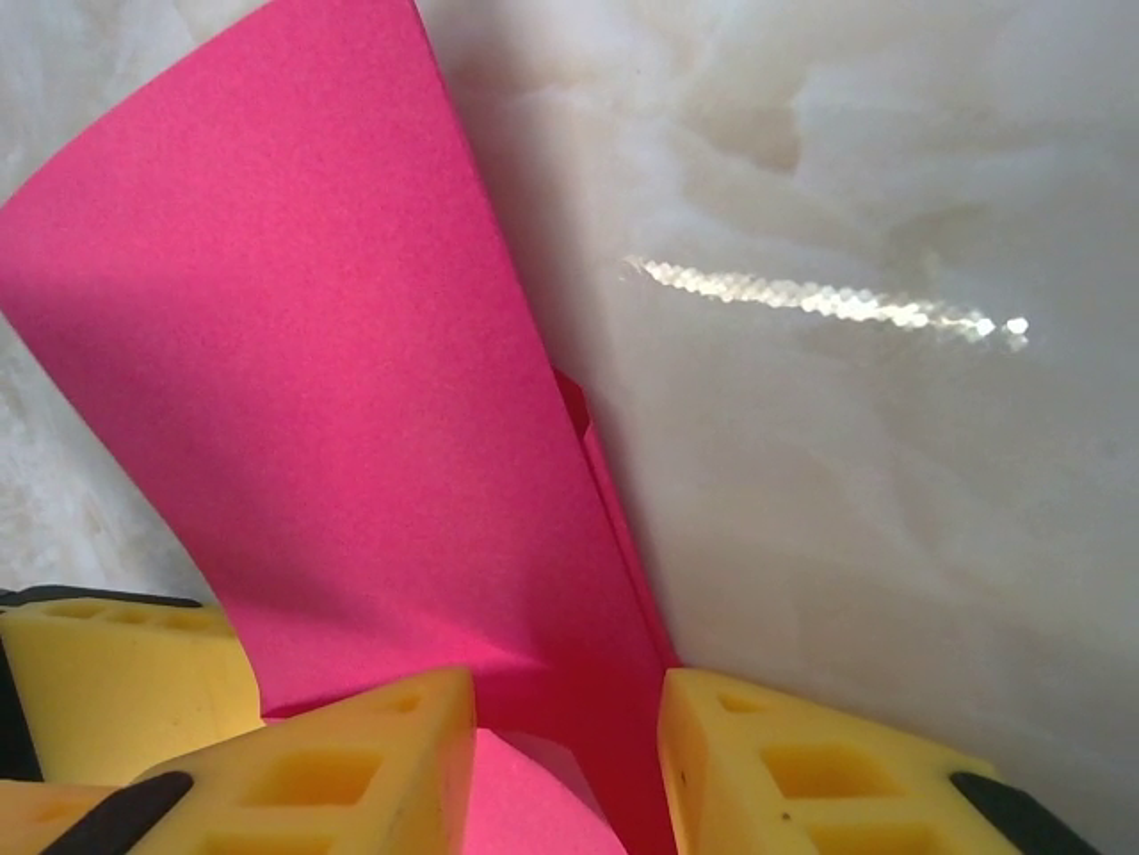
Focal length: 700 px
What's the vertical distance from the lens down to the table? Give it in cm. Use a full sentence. The lens's height over the table is 7.4 cm.
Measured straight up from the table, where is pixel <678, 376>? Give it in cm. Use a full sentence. Measured up from the table, pixel <678, 376> is at 0.0 cm.
